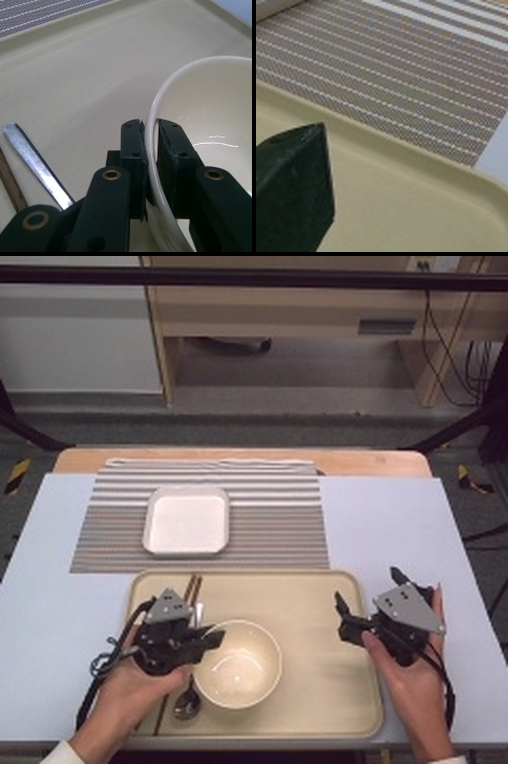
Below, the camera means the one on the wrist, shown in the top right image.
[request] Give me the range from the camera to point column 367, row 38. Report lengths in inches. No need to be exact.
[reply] Point column 367, row 38 sits about 12 in away.
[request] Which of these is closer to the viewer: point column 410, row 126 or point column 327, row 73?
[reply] Point column 410, row 126 is the nearer one.
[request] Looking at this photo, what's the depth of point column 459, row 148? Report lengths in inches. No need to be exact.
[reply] Its depth is about 9 in.
